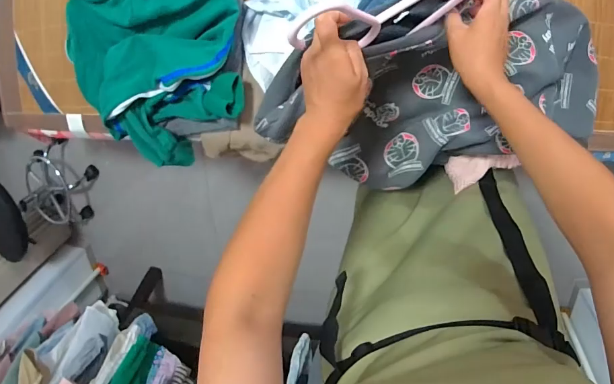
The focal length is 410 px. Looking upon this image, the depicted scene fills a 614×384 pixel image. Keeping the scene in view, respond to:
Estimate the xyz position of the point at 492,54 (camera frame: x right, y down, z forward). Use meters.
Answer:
(0.193, -0.145, 0.388)

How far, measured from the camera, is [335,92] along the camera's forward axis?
1.296ft

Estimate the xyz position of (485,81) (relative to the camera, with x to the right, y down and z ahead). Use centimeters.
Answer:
(18.2, -11.3, 38.6)

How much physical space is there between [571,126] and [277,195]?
53.4cm

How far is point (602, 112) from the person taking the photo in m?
0.61

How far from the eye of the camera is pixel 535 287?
1.414ft

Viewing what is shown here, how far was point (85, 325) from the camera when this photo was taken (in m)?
1.08

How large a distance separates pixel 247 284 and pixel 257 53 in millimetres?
437

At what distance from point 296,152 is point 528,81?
0.37 meters

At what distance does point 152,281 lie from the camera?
1.50 metres

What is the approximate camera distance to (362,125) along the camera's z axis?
2.002 feet

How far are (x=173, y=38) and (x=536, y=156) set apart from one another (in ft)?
1.92

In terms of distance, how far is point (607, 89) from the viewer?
0.57 metres

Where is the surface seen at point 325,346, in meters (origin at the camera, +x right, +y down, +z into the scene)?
(0.013, 0.170, 0.436)

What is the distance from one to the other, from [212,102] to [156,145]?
137 mm

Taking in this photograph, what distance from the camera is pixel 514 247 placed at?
1.637 feet

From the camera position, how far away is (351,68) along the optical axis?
1.260 feet
